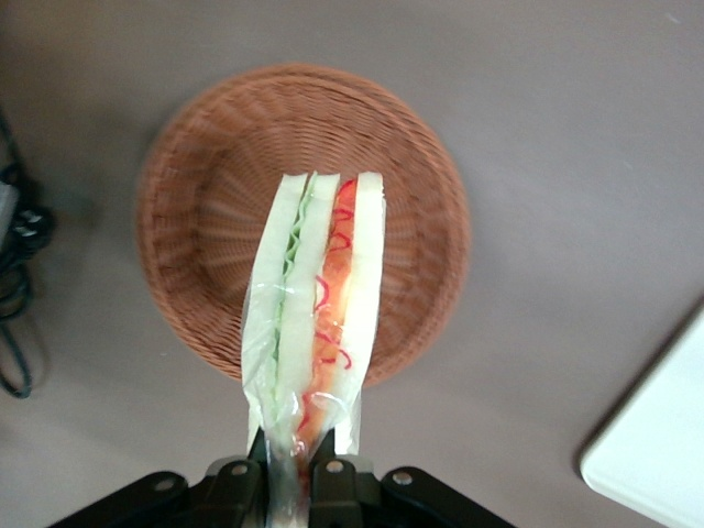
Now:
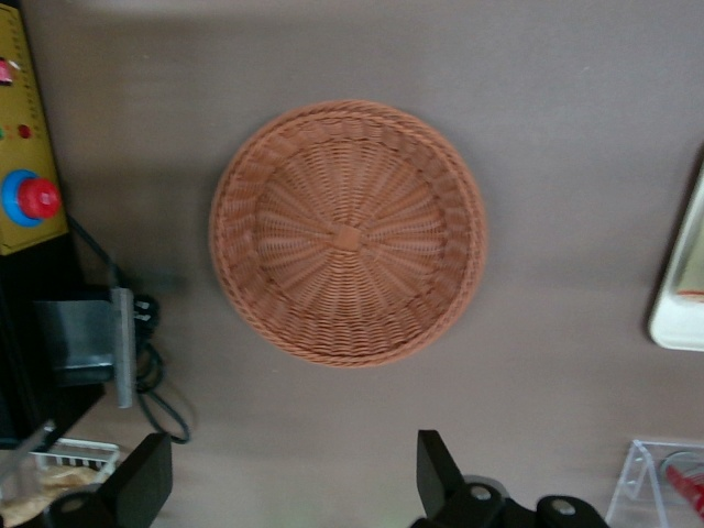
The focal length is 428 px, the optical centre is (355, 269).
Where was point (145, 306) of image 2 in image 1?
[35, 219]
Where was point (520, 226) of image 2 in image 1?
[495, 301]
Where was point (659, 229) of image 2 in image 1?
[630, 362]
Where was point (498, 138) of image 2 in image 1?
[510, 198]
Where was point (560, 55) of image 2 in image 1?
[607, 139]
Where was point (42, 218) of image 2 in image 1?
out of view
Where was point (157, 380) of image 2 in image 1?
[16, 310]
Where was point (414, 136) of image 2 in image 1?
[424, 154]
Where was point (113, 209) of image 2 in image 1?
[43, 90]
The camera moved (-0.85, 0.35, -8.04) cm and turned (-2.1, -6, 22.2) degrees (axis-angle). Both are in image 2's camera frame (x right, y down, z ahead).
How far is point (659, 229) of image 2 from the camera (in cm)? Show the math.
Same point in image 1: (630, 362)
Lens distortion: small
Without the rotation = (630, 362) rotated by (2.1, 6, -22.2) degrees = (710, 225)
Disparity in x = 710 − 659 = 51 px
Pixels from centre = 710 − 355 = 355 px
Depth = (focal length × move right − pixels from centre × move ahead) / disparity = (428 × (-0.85) − 355 × (-8.04)) / 51 = (-363.8 − (-2854.2)) / 51 = 2490.4 / 51 = 48.8 cm
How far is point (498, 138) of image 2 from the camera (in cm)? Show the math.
Same point in image 1: (510, 198)
Lens distortion: small
Without the rotation = (510, 198) rotated by (2.1, 6, -22.2) degrees = (519, 114)
Disparity in y = 114 − 138 = -24 px
Pixels from centre = 114 − 269 = -155 px
Depth = (focal length × move down − pixels from centre × move ahead) / disparity = (428 × 0.35 − (-155) × (-8.04)) / (-24) = (149.8 − 1246.2) / (-24) = -1096.4 / (-24) = 45.7 cm
